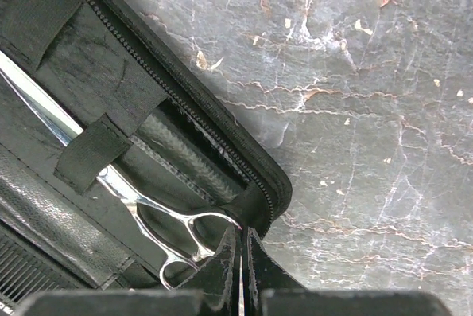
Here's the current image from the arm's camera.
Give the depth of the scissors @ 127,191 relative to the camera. Maybe 5.9 inches.
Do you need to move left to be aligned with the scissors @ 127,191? yes
